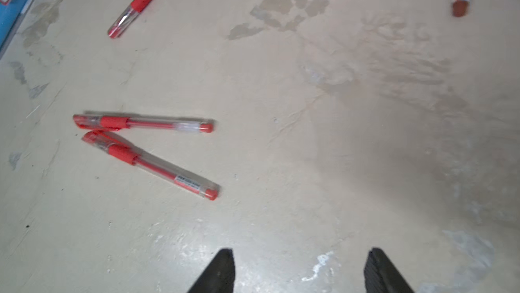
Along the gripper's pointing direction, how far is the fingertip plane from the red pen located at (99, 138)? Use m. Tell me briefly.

Still 0.154 metres.

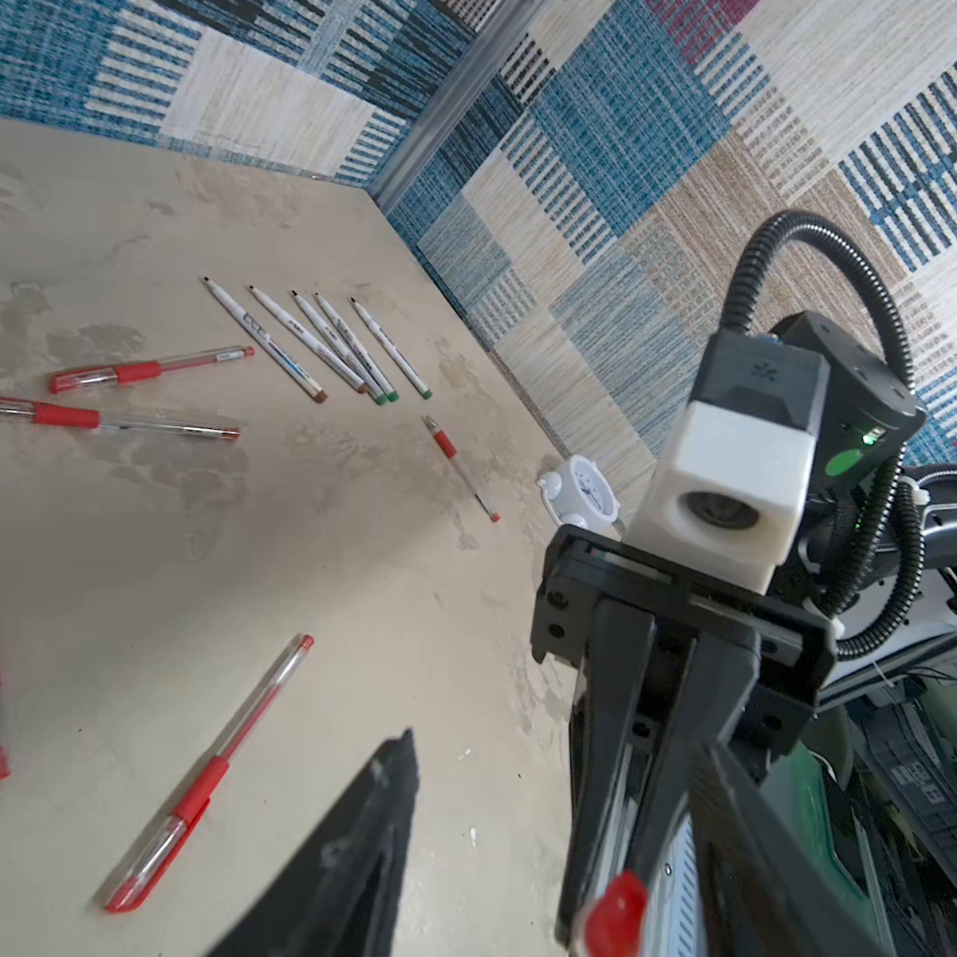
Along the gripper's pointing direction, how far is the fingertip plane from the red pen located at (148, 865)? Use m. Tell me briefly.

Still 0.078 metres.

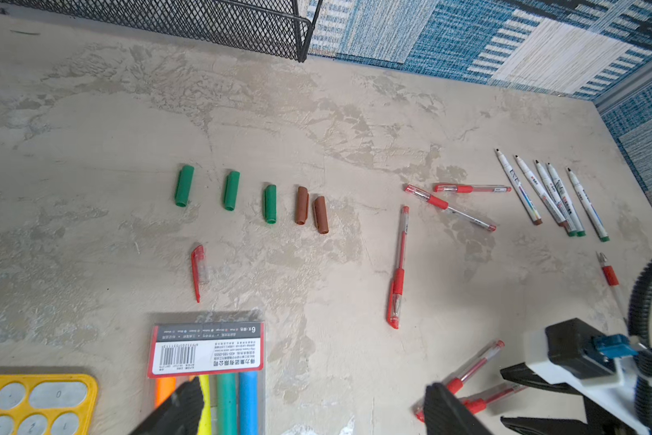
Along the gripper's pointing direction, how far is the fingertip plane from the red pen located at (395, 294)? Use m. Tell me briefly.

Still 0.195 metres.

